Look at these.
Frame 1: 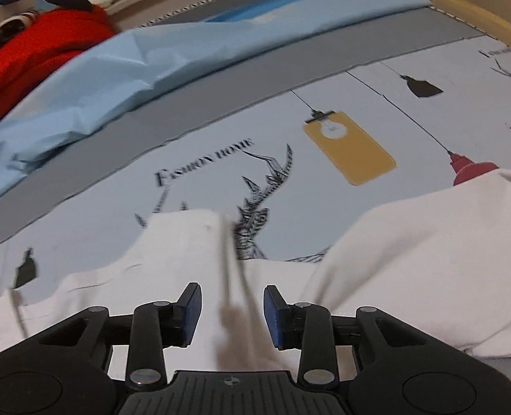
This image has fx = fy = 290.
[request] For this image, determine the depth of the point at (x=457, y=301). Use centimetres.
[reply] Estimated at 18.6 centimetres.
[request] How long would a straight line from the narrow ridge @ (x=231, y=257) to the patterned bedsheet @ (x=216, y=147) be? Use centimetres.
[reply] roughly 15.6 centimetres
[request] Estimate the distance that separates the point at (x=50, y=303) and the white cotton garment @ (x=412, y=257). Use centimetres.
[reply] About 38.3 centimetres apart.
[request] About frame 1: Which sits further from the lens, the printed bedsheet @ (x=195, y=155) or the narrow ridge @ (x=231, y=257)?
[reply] The printed bedsheet.
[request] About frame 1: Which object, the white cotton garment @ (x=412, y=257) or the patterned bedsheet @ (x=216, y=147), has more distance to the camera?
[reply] The more distant is the patterned bedsheet.
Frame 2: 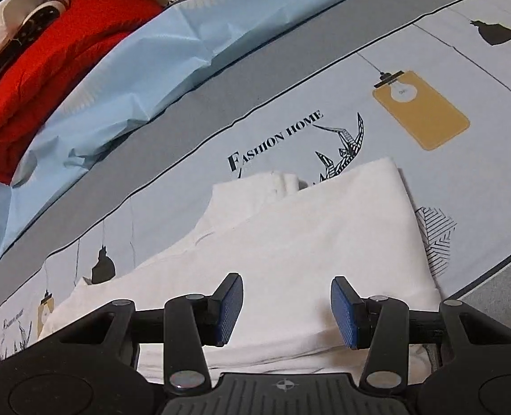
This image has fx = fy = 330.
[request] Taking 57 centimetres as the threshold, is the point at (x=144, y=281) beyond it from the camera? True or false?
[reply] False
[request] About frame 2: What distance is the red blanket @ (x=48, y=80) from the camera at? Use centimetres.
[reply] 55.1 centimetres.
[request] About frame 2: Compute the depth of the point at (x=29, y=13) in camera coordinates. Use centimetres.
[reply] Roughly 57.2 centimetres from the viewpoint.
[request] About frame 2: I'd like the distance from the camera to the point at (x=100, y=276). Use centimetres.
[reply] Close to 43.1 centimetres.
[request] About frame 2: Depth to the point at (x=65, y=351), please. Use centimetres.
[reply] Estimated at 6.2 centimetres.
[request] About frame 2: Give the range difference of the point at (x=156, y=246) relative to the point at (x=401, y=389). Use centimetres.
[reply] Roughly 34.5 centimetres.
